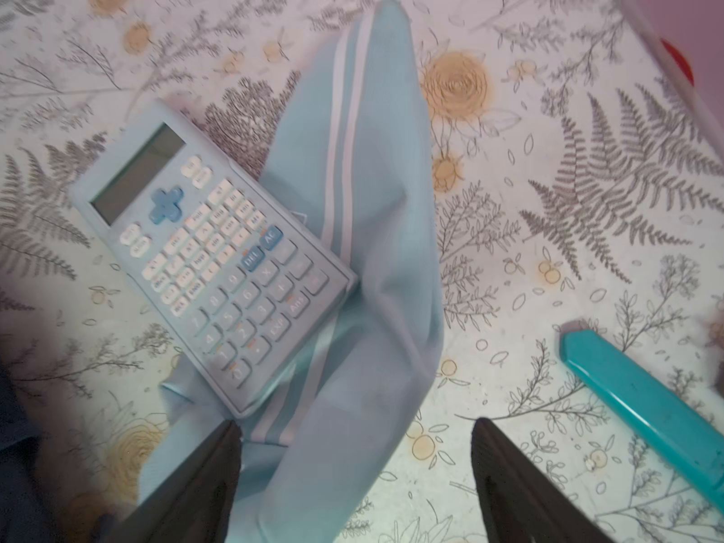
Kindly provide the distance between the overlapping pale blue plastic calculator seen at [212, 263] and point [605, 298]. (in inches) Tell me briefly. About 8.6 inches.
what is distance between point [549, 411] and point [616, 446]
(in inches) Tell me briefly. I'd say 1.5 inches.
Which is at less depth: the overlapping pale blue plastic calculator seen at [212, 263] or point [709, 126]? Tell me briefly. The nearer one is the overlapping pale blue plastic calculator seen at [212, 263].
